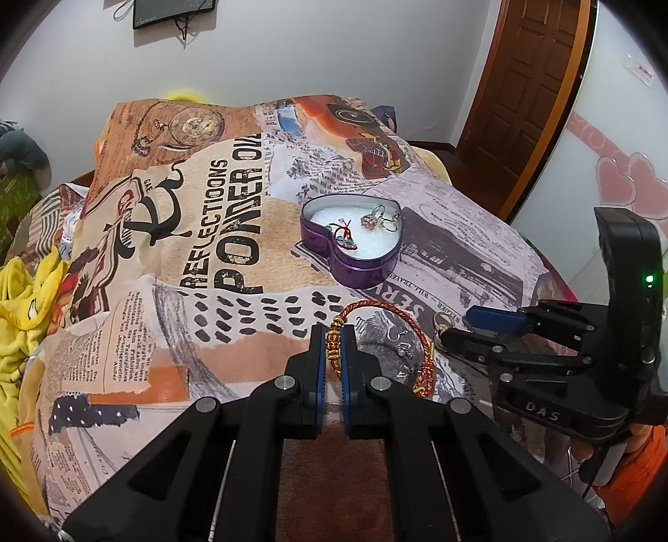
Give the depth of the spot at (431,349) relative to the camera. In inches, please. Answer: 5.5 in
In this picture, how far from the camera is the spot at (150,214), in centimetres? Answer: 21.5 cm
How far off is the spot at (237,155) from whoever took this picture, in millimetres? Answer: 311 mm
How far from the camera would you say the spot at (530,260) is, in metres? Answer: 0.278 m
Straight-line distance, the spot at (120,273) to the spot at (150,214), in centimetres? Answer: 7.4 cm
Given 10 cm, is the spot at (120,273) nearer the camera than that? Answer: no
